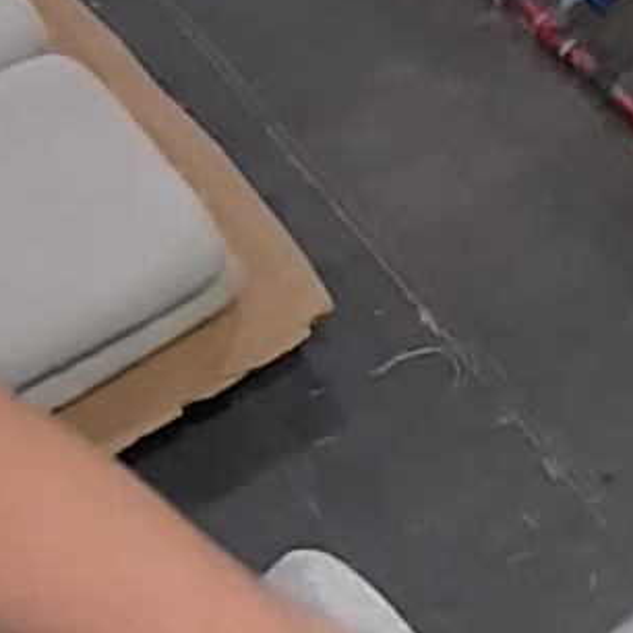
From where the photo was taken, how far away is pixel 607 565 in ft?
5.206

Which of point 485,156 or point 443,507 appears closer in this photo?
point 443,507

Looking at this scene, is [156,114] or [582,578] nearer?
[582,578]

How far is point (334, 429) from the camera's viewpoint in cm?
170.3

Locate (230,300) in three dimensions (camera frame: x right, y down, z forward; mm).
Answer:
(-109, -20, 1553)

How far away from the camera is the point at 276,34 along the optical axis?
6.829 ft

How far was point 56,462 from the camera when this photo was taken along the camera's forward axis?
0.403 meters

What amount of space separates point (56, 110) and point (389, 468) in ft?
2.152

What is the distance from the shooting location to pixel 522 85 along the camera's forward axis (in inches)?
79.81

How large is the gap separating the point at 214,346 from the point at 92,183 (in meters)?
0.259

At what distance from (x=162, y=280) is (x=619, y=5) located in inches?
40.87

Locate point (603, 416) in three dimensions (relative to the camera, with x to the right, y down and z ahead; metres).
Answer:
(0.397, 0.139, 1.693)

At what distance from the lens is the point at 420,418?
1704mm

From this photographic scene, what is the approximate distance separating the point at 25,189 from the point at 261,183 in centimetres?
39.9

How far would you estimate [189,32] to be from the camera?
2.089 meters

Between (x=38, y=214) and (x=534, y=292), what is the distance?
72.7 centimetres

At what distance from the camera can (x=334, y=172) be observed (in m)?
1.895

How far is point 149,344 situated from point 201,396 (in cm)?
9.7

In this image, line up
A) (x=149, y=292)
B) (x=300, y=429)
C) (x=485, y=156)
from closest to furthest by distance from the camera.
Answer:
1. (x=149, y=292)
2. (x=300, y=429)
3. (x=485, y=156)

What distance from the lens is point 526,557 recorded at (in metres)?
1.612

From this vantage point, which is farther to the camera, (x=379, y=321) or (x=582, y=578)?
(x=379, y=321)

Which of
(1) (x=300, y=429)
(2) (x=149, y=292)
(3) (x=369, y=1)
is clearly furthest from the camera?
(3) (x=369, y=1)

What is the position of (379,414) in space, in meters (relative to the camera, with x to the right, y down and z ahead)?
(0.088, 0.138, 1.709)
